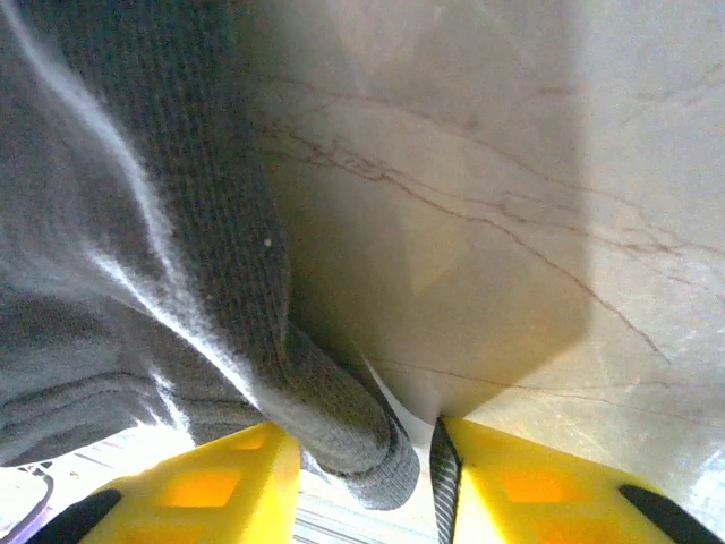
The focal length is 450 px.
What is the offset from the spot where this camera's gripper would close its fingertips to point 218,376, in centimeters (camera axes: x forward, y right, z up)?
(0.5, -3.2, 1.2)

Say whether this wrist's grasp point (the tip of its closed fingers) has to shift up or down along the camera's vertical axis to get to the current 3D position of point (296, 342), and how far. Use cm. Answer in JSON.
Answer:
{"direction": "up", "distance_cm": 2.4}

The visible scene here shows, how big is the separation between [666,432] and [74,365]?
123mm

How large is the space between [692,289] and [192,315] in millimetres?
64

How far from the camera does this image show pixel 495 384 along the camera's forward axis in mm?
78

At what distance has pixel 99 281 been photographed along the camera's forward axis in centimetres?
8.4

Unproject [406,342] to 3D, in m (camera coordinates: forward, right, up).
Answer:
(0.079, 0.009, -0.012)

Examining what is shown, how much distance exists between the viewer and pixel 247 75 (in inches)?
2.08

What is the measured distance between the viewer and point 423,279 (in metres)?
0.07

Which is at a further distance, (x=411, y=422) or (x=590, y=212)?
(x=411, y=422)

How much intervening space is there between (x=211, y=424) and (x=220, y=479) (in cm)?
3.6

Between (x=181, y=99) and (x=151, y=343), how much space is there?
0.06 metres

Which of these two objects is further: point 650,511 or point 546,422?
point 546,422

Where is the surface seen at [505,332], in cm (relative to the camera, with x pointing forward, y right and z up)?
(6.8, 2.3, -0.9)

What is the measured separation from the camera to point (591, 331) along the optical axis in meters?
0.06

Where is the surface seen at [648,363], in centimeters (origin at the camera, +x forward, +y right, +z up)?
(6.2, 4.1, -1.3)

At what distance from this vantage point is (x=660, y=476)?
7.9 cm

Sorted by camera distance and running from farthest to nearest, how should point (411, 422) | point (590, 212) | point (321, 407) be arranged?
point (411, 422) > point (321, 407) > point (590, 212)

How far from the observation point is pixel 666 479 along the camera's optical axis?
79 mm

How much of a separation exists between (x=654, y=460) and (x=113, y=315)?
108 millimetres

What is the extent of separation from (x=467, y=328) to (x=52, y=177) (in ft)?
0.23

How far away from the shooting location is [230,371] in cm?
7.0

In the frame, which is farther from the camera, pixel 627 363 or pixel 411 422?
pixel 411 422

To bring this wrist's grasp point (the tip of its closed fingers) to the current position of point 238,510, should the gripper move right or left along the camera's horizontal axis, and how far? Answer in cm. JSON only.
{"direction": "left", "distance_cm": 1.8}

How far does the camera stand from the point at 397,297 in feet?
0.23

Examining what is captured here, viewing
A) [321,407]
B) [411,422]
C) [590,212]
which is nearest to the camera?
[590,212]

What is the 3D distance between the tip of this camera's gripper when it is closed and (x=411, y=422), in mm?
12
